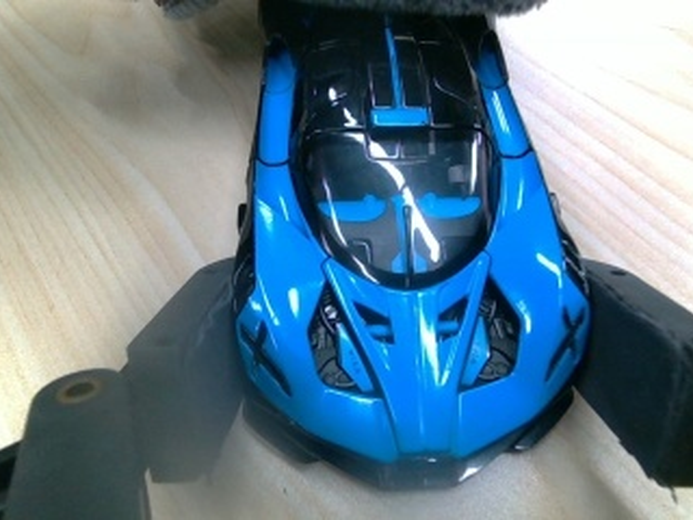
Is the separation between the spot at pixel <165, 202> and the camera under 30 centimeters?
yes
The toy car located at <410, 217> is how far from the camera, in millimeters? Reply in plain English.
From the lens, the toy car located at <410, 217> is about 79 millimeters away.
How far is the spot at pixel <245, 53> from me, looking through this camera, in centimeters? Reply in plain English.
The depth of the spot at pixel <245, 53> is 15.9 centimeters.
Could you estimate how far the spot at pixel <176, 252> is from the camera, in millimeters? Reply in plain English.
Along the camera's viewing axis, the spot at pixel <176, 252> is 120 millimeters out.
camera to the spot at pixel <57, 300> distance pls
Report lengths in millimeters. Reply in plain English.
From the viewpoint of this photo, the spot at pixel <57, 300> is 115 millimeters away.
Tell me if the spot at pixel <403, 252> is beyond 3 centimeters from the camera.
yes
